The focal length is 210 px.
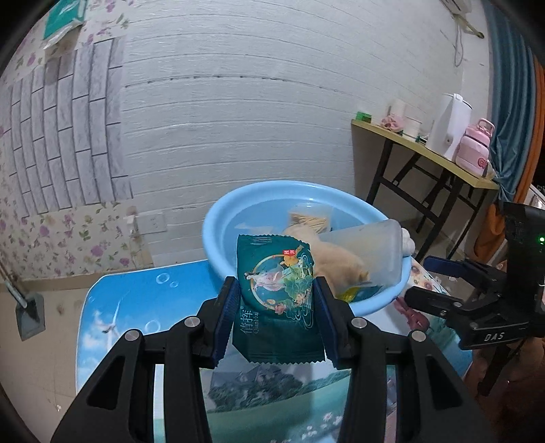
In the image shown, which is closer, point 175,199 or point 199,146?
point 199,146

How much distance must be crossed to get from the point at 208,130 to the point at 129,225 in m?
0.441

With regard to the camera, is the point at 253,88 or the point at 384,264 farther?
the point at 253,88

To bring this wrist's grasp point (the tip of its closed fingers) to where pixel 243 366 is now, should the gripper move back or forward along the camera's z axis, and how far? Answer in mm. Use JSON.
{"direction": "forward", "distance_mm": 53}

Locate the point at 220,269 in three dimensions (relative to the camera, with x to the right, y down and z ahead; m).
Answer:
(-0.046, 0.035, 0.172)

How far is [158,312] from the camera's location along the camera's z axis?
0.220m

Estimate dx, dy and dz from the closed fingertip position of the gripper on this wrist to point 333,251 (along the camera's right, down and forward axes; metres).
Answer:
(0.044, -0.018, 0.017)

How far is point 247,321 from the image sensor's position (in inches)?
4.09

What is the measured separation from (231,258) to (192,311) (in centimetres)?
8.6

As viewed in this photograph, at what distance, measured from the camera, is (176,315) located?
0.727 ft

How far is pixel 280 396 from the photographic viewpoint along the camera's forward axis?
6.20 inches

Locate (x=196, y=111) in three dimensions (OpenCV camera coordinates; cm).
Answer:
(-24.7, -37.0, 55.7)

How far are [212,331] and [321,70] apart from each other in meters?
0.843

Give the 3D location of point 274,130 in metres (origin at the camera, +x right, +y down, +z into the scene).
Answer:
(0.001, -0.351, 0.698)

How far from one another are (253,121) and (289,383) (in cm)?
71.6

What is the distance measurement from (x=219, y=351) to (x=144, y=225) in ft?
2.626

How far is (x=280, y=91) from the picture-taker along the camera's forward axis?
61.3cm

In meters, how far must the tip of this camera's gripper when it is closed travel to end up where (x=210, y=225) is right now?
0.120

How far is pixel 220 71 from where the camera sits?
1.651ft

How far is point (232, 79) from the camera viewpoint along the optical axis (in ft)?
1.754

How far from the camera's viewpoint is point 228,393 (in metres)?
0.155

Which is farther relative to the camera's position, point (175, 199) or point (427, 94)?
point (427, 94)

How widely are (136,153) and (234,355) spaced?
26.29 inches

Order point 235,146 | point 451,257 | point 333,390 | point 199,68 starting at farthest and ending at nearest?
point 451,257, point 235,146, point 199,68, point 333,390

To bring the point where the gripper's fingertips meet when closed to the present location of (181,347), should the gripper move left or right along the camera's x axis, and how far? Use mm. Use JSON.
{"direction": "left", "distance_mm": 32}

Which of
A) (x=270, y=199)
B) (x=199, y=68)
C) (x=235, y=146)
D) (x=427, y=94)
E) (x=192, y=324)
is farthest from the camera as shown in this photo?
(x=427, y=94)

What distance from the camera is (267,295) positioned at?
111 millimetres
